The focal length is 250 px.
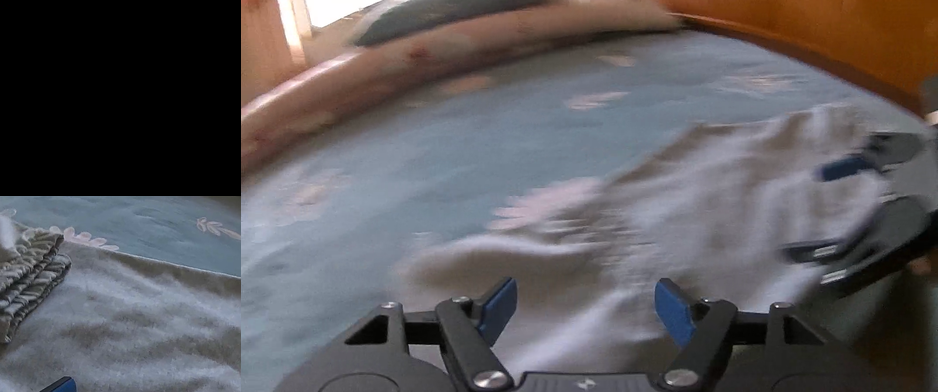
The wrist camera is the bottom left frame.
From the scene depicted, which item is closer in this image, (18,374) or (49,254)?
(18,374)

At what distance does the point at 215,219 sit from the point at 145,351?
418 mm

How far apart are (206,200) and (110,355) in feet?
1.873

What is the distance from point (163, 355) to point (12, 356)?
0.404 feet

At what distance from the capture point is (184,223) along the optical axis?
461 millimetres

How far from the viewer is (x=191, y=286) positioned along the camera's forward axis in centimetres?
28.9

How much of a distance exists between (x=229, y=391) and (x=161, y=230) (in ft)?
0.996

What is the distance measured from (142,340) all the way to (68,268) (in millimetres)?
116

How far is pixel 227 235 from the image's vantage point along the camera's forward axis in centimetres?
45.7

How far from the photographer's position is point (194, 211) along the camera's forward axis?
0.537 meters

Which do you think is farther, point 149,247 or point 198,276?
point 149,247

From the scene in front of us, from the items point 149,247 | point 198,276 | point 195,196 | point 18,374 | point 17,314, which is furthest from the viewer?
point 195,196

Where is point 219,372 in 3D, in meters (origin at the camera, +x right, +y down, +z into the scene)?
(0.081, 0.065, 0.197)

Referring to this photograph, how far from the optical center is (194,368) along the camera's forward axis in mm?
198

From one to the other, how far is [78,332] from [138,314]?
2.31 inches

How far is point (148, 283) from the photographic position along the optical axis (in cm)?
28.1

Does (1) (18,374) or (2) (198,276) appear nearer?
(1) (18,374)

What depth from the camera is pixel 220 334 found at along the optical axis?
229mm

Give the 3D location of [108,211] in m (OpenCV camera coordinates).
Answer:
(-0.024, -0.148, 0.451)

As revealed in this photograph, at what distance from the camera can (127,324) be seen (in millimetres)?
227

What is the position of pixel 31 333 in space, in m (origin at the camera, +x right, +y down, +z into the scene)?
(-0.075, 0.031, 0.206)

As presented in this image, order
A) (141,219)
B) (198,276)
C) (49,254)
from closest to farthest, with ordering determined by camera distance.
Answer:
1. (49,254)
2. (198,276)
3. (141,219)

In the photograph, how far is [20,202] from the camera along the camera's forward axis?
0.432 metres
